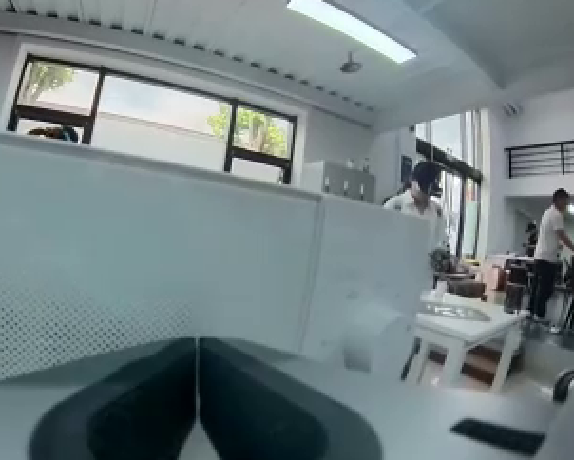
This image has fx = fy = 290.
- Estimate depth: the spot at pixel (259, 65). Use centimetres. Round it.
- It's roughly 306 cm from the lens.
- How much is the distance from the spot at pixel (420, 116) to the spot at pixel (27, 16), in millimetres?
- Somewhere around 4707 mm.
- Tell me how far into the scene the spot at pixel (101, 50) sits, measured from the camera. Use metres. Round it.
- Roughly 2.17 m from the viewpoint.
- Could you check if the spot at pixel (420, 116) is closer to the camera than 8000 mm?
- Yes.
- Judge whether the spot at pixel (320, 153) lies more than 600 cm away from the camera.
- No.
